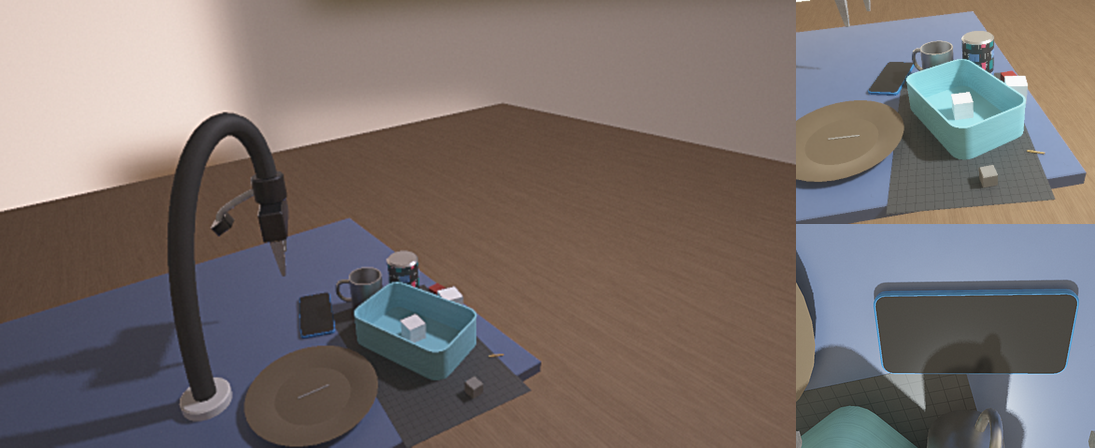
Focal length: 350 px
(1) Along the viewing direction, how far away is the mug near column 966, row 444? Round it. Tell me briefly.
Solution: Around 30 cm.
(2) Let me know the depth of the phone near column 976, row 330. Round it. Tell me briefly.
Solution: The phone near column 976, row 330 sits about 29 cm away.
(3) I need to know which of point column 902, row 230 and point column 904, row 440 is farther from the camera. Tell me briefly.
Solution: The more distant is point column 904, row 440.
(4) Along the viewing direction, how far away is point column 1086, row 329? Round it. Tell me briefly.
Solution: 29 cm from the camera.
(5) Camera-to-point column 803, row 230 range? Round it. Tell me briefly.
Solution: Around 26 cm.
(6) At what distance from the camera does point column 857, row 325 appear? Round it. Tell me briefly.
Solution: Maybe 30 cm.
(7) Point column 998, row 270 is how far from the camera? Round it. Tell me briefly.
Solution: Roughly 27 cm.
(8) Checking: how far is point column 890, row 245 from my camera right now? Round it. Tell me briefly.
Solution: Roughly 26 cm.
